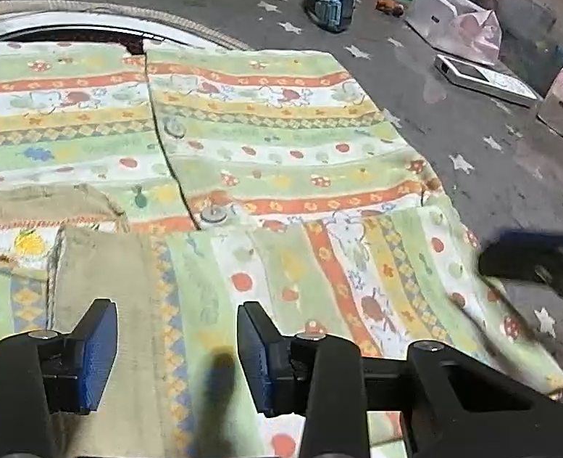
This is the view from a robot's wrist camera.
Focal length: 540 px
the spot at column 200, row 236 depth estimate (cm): 22
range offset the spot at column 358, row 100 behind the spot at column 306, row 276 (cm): 17
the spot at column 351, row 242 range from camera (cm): 26
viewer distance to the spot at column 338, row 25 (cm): 53
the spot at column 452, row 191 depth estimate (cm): 37
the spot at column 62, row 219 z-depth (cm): 22
